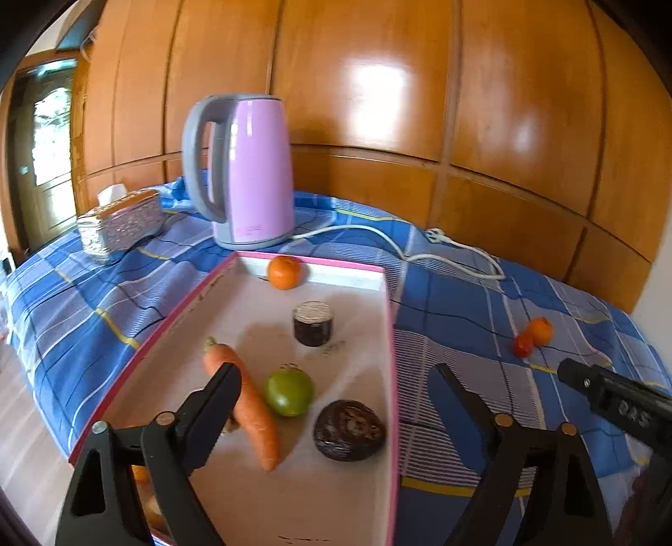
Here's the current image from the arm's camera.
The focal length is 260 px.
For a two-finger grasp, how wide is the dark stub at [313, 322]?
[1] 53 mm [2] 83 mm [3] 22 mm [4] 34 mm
4
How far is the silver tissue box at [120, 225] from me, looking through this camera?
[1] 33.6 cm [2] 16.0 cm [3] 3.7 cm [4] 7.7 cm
1
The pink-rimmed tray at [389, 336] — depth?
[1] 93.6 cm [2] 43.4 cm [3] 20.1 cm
3
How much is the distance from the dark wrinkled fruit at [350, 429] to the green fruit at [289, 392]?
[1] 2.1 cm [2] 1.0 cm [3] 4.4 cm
3
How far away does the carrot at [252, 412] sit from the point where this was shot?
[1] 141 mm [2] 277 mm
1
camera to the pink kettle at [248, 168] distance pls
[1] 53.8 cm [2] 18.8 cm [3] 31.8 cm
3
